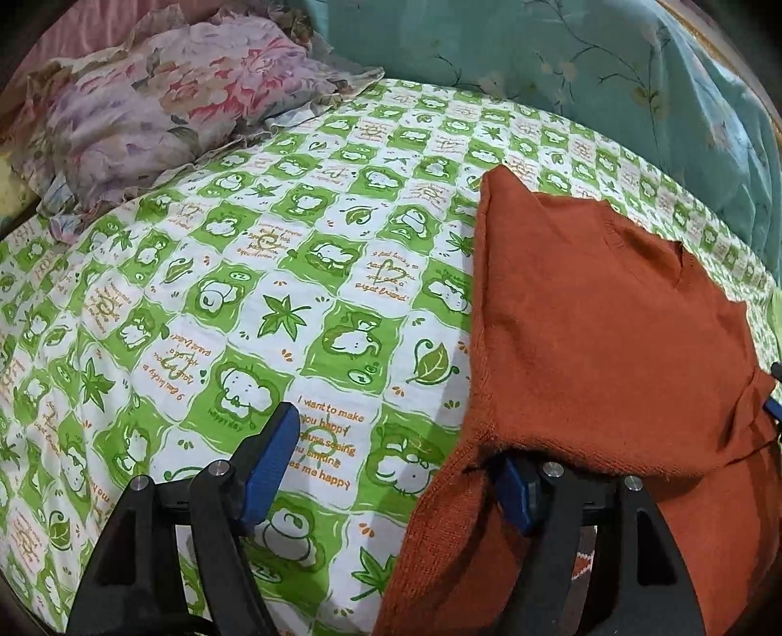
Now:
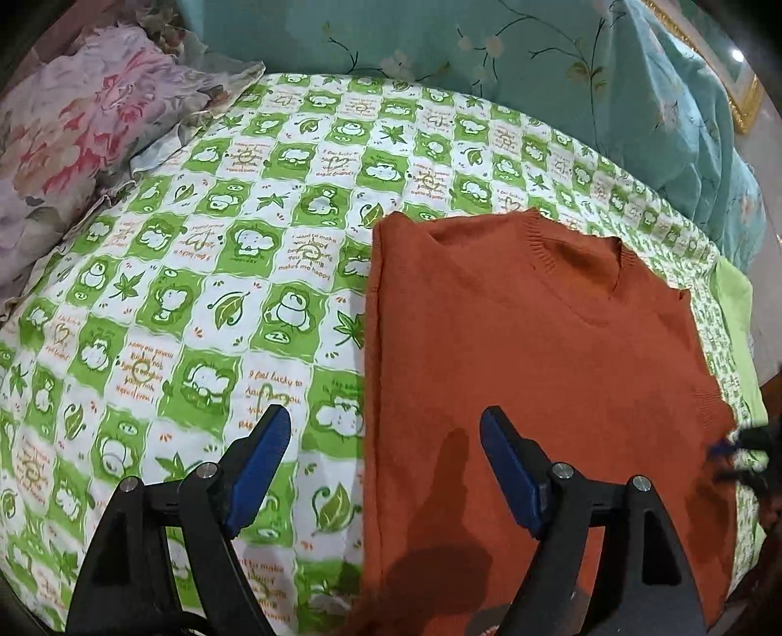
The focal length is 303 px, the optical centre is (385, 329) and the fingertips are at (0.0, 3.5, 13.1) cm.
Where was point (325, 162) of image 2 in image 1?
[439, 143]
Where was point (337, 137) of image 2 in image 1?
[447, 129]
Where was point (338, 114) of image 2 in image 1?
[447, 114]
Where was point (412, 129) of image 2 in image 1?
[506, 132]
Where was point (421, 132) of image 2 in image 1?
[513, 135]
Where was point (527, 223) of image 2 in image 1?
[600, 210]
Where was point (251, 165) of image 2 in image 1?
[377, 137]
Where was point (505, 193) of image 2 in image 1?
[582, 188]
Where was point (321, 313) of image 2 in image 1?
[436, 231]
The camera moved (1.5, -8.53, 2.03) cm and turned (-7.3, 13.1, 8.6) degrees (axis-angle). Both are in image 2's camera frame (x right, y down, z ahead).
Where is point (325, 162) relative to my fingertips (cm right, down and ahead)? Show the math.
In image 1: (439, 143)
Lens distortion: too large to triangulate
Depth ≈ 21.8 cm
Right of the camera ≈ -4.9 cm
Down from the camera ≈ -13.7 cm
Offset = (right, down, depth) − fingertips = (-4.9, -13.7, 21.8) − (0.0, 3.5, 13.1) = (-4.9, -17.2, 8.7) cm
Is that point where the fingertips would close? no
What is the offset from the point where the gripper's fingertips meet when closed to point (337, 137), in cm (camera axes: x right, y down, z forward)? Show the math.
In image 1: (447, 129)
Lens distortion: too large to triangulate
Depth ≈ 22.8 cm
Right of the camera ≈ -4.2 cm
Down from the camera ≈ -17.0 cm
Offset = (right, down, depth) − fingertips = (-4.2, -17.0, 22.8) − (0.0, 3.5, 13.1) = (-4.2, -20.5, 9.7) cm
Is that point where the fingertips would close? no
